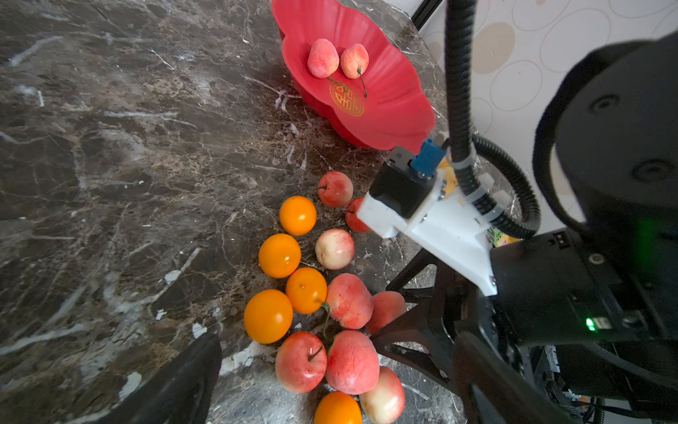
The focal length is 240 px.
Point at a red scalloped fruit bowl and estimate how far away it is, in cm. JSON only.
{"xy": [389, 119], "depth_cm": 37.6}
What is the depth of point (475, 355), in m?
0.081
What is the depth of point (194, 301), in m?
0.165
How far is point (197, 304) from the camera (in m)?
0.165
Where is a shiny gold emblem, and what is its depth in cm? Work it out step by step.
Pixel: (344, 98)
Endpoints: (329, 87), (363, 111)
Span in the image = sqrt((363 - 329)^2 + (111 - 87)^2) = 42 px
Actual span: about 5.9 cm
Depth = focal length * actual span / span in the image = 240 * 5.9 / 42 = 33.7 cm
